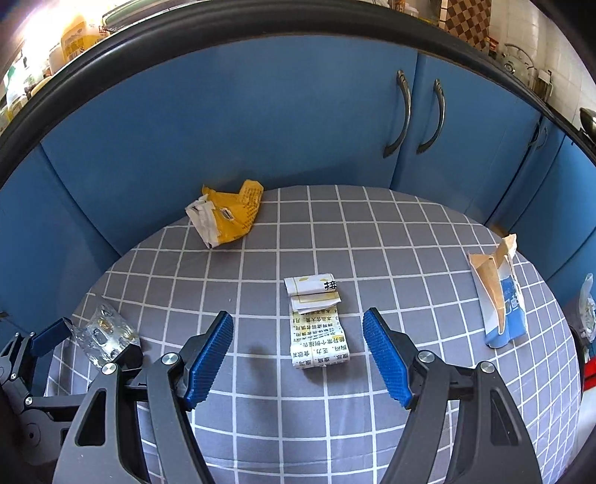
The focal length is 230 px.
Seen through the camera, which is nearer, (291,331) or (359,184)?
(291,331)

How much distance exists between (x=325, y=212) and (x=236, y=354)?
130 millimetres

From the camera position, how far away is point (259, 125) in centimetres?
16.9

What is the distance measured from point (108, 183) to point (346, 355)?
0.22 meters

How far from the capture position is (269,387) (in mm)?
116

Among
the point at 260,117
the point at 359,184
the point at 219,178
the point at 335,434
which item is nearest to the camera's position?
the point at 335,434

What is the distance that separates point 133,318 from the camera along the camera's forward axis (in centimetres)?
13.8

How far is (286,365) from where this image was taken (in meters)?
0.12

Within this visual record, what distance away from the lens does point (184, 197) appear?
0.621 feet

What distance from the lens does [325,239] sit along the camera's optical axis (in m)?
0.17

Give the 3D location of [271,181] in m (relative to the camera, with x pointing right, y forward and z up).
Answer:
(-0.026, 0.220, 0.072)

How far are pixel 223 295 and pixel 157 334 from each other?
0.191ft

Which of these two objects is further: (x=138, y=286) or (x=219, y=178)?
(x=219, y=178)

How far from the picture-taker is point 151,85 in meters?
0.10

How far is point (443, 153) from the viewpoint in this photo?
0.29 meters

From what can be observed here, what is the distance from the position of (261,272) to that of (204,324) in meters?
0.05

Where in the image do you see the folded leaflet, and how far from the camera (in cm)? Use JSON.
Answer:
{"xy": [317, 324], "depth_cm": 12.9}

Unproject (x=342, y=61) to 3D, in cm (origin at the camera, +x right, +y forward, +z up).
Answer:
(3.8, 14.2, 16.3)
